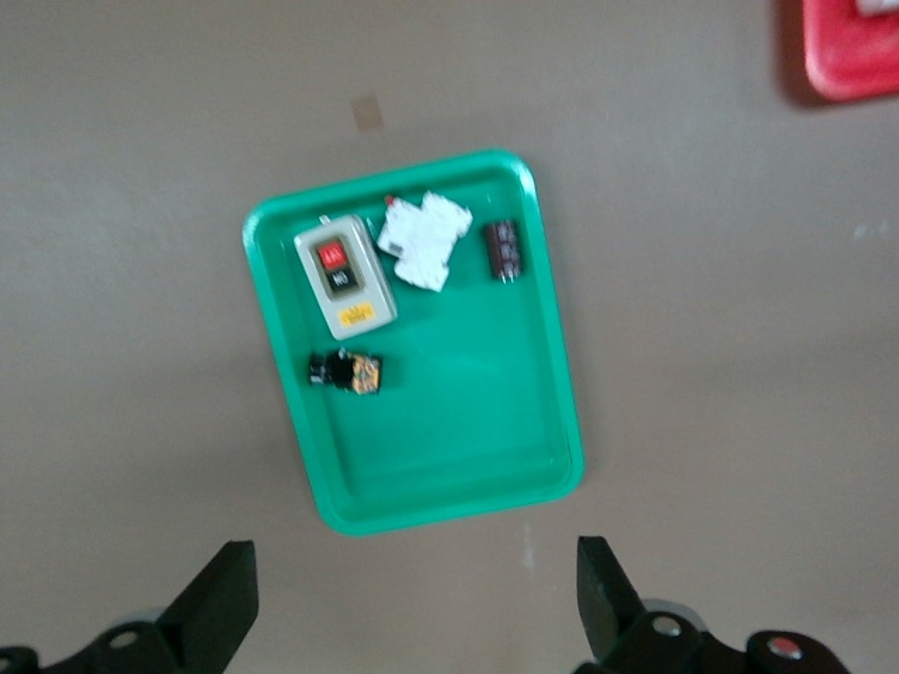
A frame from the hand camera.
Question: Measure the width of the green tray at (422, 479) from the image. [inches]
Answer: About 10.3 in

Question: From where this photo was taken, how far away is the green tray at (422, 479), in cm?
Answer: About 55.4 cm

